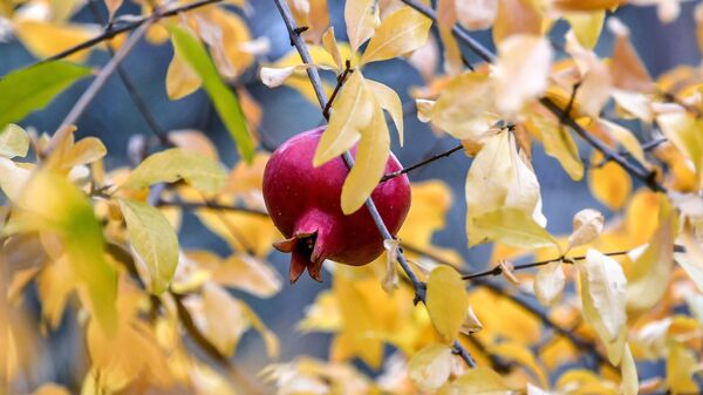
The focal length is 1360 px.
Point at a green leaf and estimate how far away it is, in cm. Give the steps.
Location: (215, 89)
Opposite edges: (175, 26), (253, 155)
Size in the image = sqrt((253 - 175)^2 + (155 - 26)^2) = 151 px
Real size ≈ 6.7 cm
Distance = focal length * real size / size in the image = 1360 * 6.7 / 151 = 60.3 cm
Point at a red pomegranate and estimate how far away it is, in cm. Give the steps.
Location: (322, 208)
Opposite edges: (264, 171), (382, 240)
Size in the image = sqrt((382 - 264)^2 + (240 - 171)^2) = 137 px
Real size ≈ 7.1 cm
Distance = focal length * real size / size in the image = 1360 * 7.1 / 137 = 70.5 cm
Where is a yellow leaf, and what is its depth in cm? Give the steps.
Location: (74, 238)
Opposite edges: (38, 174), (113, 332)
Size in the image = sqrt((113 - 38)^2 + (332 - 174)^2) = 175 px
Real size ≈ 6.9 cm
Distance = focal length * real size / size in the image = 1360 * 6.9 / 175 = 53.6 cm
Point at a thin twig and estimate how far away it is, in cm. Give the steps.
Location: (548, 261)
Opposite edges: (462, 276), (680, 245)
Size in the image = sqrt((680 - 462)^2 + (276 - 245)^2) = 220 px
Real size ≈ 11.8 cm
Distance = focal length * real size / size in the image = 1360 * 11.8 / 220 = 72.9 cm
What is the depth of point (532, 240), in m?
0.685
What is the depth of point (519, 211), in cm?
67.1
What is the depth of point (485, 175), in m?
0.672
